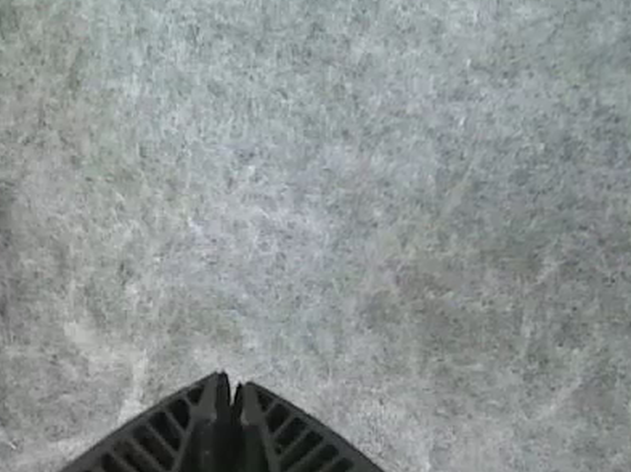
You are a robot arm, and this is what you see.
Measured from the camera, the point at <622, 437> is 199 mm away.
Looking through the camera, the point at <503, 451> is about 197 mm away.
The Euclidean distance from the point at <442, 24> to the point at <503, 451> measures 120 mm.
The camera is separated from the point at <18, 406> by 191 mm.
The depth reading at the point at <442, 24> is 212 mm.
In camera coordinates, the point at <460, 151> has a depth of 207 mm.
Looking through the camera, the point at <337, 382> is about 197 mm away.
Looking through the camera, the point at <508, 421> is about 198 mm away.
